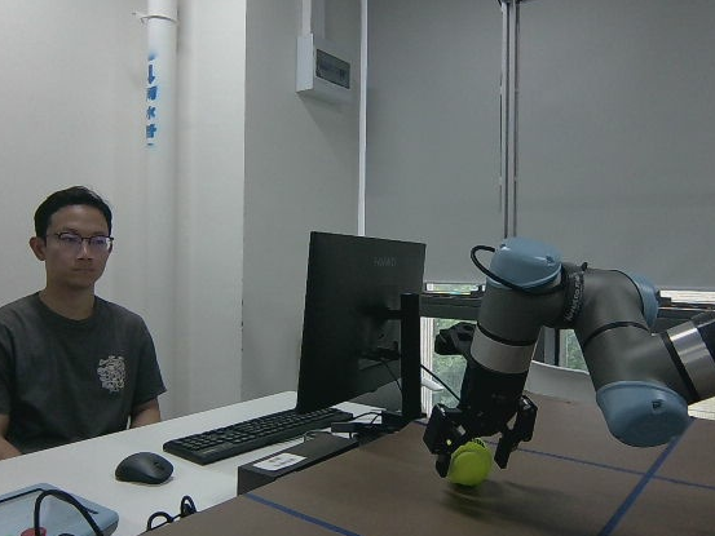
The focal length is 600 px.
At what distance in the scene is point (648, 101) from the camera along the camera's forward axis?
2183 mm

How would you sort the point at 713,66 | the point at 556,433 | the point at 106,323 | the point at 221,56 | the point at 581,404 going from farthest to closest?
the point at 221,56 > the point at 713,66 > the point at 106,323 > the point at 581,404 > the point at 556,433

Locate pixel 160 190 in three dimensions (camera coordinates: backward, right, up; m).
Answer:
(-2.381, -0.770, 0.304)

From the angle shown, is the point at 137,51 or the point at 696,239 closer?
the point at 696,239

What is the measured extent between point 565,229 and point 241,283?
50.29 inches

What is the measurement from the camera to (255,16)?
2.348 meters

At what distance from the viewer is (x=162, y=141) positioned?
7.800 ft

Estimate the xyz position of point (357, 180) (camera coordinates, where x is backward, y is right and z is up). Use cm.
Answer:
(-288.3, 0.0, 42.2)

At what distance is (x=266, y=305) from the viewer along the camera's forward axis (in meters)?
2.377

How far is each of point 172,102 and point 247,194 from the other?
49.8 cm

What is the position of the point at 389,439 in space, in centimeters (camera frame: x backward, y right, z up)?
(-98.5, 5.3, -28.3)

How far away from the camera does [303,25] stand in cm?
256.2

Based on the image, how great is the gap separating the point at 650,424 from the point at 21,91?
233.1cm

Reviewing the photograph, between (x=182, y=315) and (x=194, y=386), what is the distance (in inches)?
11.25

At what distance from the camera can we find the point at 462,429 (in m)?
0.760

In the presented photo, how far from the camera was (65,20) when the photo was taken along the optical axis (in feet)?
7.585

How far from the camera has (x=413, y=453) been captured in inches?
35.98

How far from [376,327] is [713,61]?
171.2cm

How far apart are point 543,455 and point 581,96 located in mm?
1789

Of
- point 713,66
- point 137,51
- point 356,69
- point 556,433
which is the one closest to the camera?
point 556,433

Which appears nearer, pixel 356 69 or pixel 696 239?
pixel 696 239

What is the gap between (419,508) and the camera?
723mm

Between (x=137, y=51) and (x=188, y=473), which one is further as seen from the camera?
(x=137, y=51)
